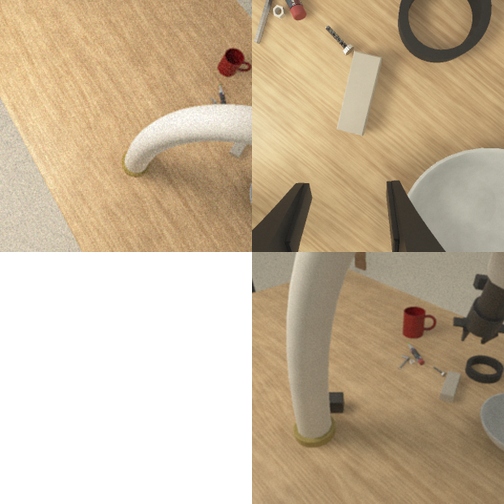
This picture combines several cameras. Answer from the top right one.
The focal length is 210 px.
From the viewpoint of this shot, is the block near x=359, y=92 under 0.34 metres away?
Yes.
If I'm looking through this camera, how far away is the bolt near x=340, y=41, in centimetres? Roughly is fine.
25 centimetres from the camera.
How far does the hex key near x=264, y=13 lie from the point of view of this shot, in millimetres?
Maybe 251 millimetres.
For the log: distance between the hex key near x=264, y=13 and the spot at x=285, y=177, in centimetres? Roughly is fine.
Estimated: 21 centimetres.
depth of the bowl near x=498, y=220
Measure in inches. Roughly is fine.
Somewhere near 11 inches.
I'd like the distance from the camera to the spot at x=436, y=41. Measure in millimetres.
Looks like 253 millimetres.
